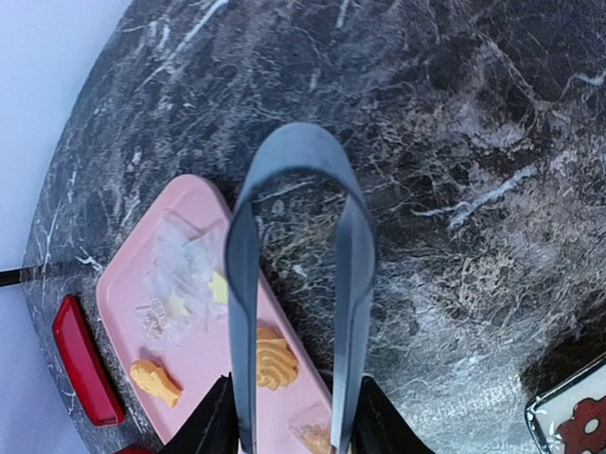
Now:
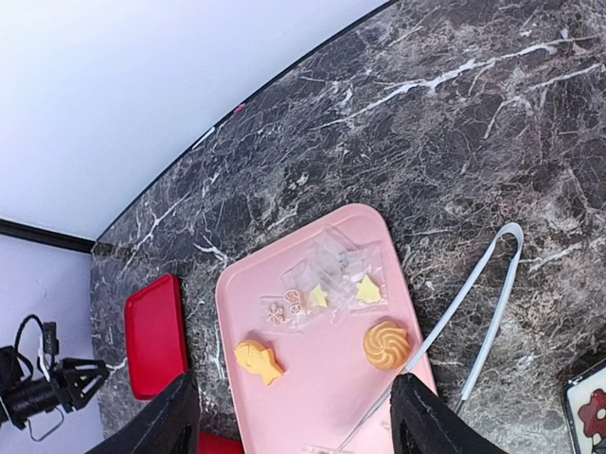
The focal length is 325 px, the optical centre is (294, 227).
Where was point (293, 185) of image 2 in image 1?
[130, 167]
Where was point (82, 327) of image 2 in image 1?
[38, 360]
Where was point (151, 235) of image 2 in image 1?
[49, 255]
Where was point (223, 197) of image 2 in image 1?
[83, 198]
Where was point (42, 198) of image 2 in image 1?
out of view
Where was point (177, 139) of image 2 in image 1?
[40, 145]
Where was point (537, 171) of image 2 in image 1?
[433, 56]
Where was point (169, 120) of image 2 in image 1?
[22, 129]
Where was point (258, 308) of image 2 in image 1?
[138, 322]
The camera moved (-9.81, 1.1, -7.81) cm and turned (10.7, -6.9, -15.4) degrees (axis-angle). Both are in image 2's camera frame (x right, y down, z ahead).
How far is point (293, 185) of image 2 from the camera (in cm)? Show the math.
Match in image 1: (130, 167)
Lens distortion: too large to triangulate
Depth by eye ≈ 35.8 cm
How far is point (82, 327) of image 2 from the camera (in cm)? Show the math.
Match in image 1: (38, 360)
Lens distortion: too large to triangulate
Depth by eye ≈ 66.8 cm
